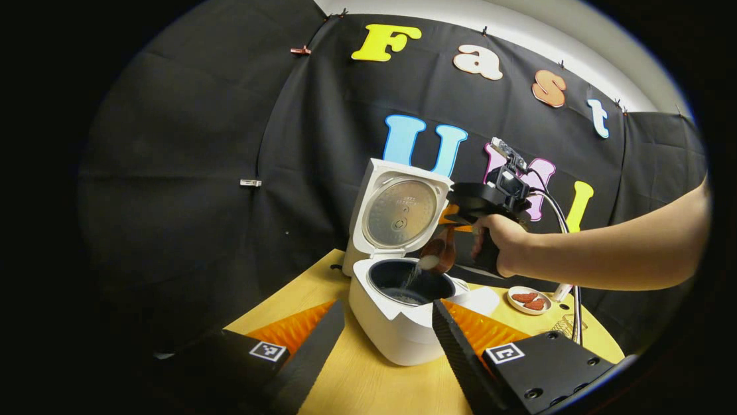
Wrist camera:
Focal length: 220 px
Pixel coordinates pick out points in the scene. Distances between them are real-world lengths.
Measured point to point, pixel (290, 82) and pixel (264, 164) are 44 cm apart.
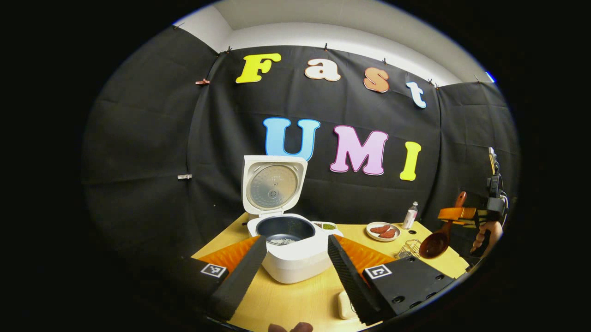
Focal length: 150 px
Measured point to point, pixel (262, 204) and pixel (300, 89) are 75 cm apart.
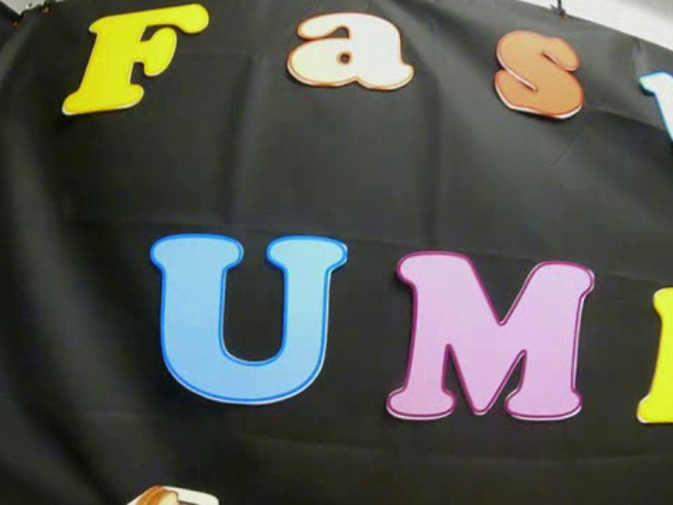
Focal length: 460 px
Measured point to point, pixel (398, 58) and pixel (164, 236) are 59 cm apart.
